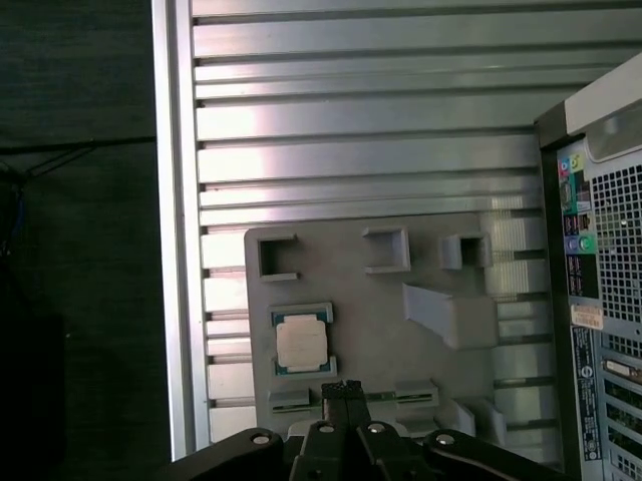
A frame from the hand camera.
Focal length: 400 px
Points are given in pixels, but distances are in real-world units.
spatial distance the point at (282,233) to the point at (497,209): 21 centimeters
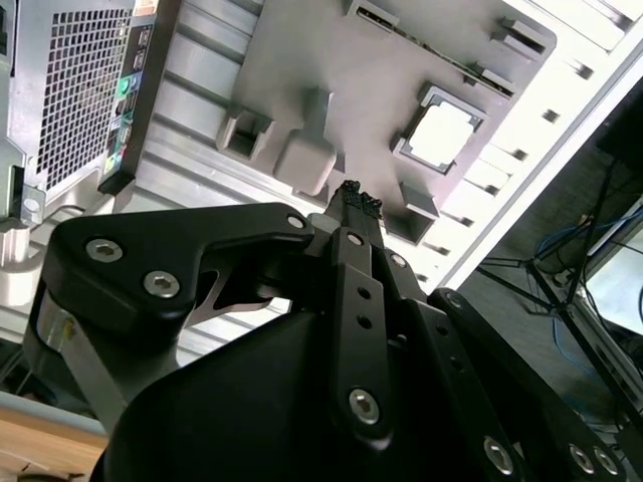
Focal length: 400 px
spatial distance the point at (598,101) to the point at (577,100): 2 centimeters
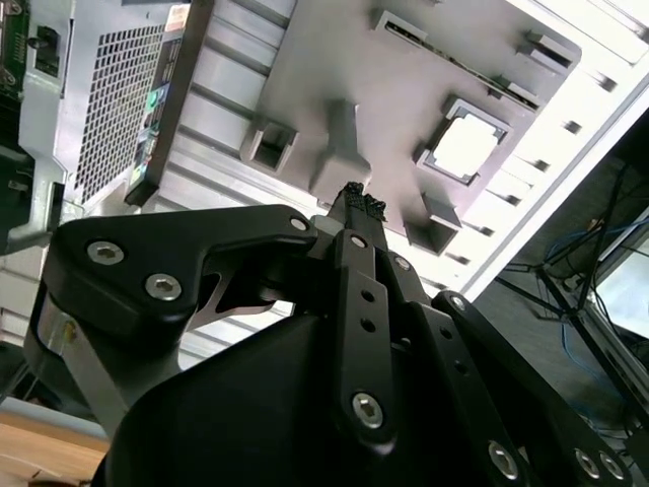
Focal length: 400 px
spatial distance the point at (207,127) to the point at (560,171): 33 centimeters
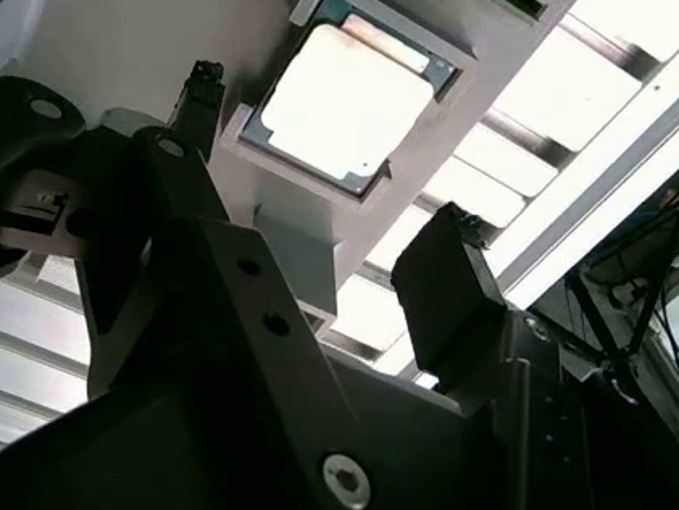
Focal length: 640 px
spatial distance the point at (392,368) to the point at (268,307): 23 centimeters
